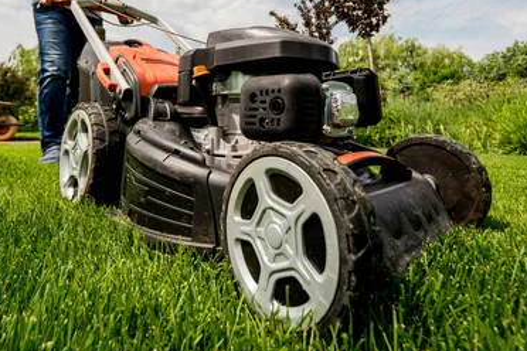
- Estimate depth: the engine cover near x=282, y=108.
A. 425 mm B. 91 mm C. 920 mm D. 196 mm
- C
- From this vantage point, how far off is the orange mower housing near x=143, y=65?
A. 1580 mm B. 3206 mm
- A
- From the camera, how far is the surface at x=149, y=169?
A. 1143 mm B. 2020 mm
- A
